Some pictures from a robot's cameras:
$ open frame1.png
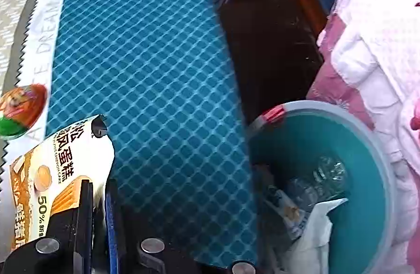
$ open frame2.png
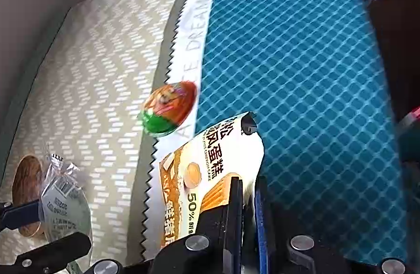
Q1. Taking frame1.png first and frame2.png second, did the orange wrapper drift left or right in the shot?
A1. right

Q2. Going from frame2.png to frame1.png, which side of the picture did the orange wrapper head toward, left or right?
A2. left

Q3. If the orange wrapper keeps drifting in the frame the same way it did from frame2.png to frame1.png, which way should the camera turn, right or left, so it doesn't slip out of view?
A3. left

